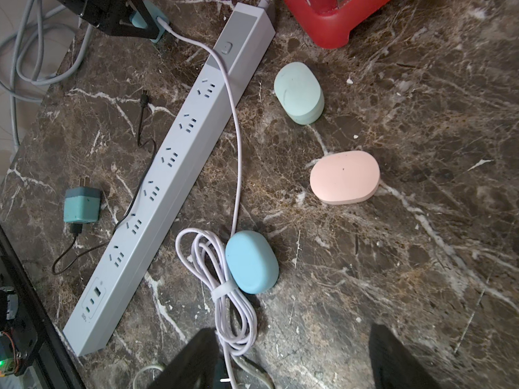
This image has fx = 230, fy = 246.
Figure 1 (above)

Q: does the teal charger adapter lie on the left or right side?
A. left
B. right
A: A. left
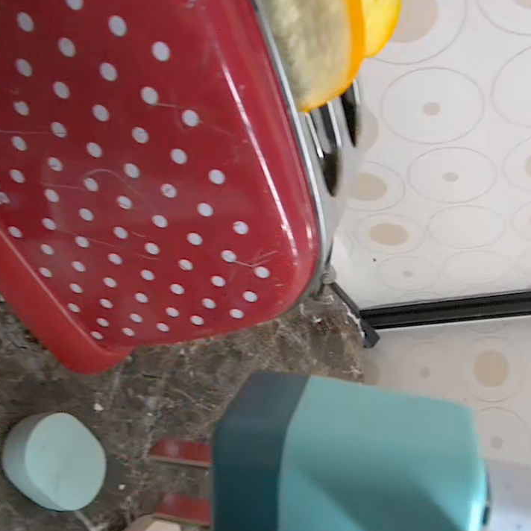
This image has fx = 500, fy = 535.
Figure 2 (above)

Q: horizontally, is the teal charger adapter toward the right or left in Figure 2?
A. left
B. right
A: B. right
